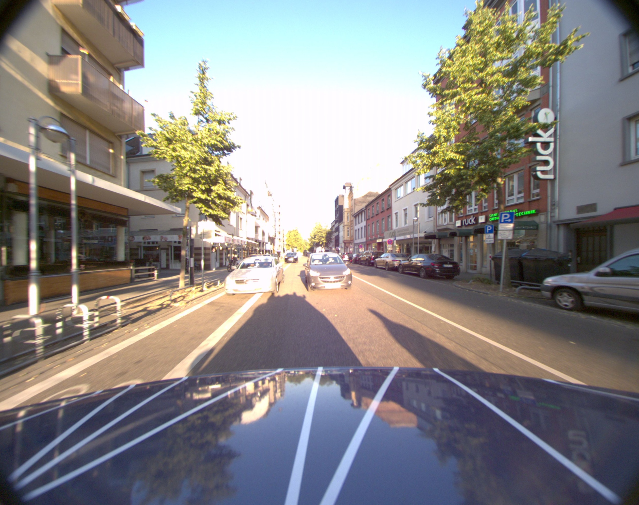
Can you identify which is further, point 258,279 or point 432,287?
point 432,287

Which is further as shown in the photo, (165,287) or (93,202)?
(165,287)

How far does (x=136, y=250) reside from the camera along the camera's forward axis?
2108 centimetres

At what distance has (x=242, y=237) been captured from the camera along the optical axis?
105 feet

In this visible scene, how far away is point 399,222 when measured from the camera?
26.7 meters

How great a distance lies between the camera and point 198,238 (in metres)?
9.85

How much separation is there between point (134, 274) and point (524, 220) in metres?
20.1

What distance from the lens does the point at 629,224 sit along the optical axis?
6.51m

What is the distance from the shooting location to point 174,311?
6.68m

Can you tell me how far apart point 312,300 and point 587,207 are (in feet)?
38.1

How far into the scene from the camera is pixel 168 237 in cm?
1886

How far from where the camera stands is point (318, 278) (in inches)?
338

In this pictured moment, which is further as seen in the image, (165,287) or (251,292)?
(165,287)

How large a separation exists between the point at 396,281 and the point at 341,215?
5969 centimetres

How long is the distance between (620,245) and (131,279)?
66.6 ft

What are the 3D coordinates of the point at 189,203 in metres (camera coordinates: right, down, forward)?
(-5.47, -2.15, 9.33)

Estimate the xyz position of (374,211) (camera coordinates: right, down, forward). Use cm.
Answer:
(864, -689, 3580)

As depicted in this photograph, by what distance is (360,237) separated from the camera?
148 feet

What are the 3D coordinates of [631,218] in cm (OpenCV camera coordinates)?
(955, -112, 689)

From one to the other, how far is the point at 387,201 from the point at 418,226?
42.2ft

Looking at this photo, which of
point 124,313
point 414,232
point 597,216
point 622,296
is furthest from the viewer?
point 414,232

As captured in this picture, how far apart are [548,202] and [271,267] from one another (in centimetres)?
1328

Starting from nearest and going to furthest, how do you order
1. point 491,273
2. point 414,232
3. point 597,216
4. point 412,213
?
point 597,216, point 491,273, point 414,232, point 412,213
